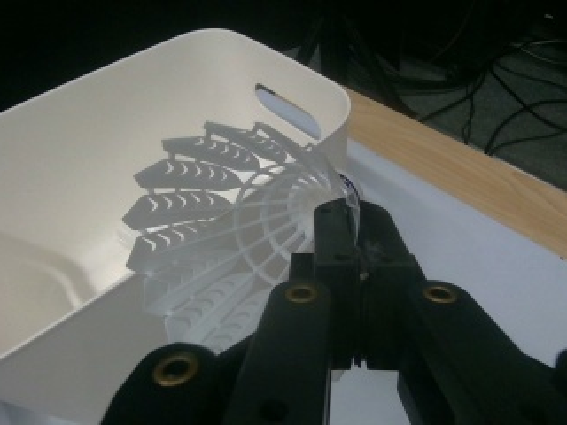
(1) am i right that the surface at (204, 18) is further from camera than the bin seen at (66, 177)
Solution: yes
